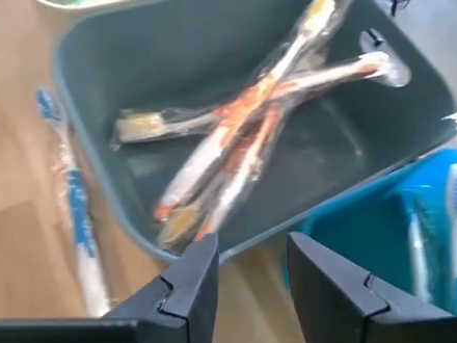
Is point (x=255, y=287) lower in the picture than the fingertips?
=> Yes.
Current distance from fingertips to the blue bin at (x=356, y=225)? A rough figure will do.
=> 0.15 m, roughly.
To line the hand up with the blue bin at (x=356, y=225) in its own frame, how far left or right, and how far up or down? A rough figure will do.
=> The gripper should go 0.08 m to the right and 0.05 m down.
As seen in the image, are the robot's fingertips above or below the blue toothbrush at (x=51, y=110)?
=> The robot's fingertips appear below the blue toothbrush at (x=51, y=110) in the image.
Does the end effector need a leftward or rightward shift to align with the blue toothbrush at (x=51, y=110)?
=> Hmm, left.
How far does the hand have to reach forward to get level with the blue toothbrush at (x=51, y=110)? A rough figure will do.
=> Roughly 0.13 m.
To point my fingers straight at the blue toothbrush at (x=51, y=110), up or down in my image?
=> That's a move up.
